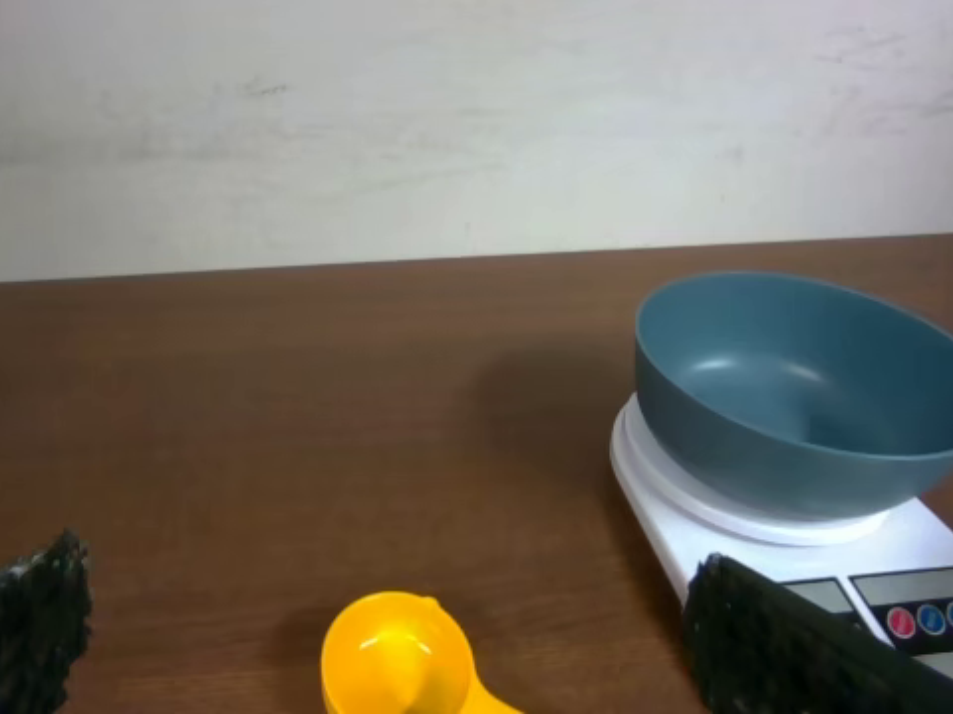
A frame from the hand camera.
the yellow scoop relative offset (hand frame) = 1mm right, 182mm down and 127mm forward
the scale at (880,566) depth (from camera) = 317mm
fingertip plane to the bowl at (822,403) = 266mm
sideways move to the scale = 240mm right
the bowl at (822,403) L/R of the jaws = Right
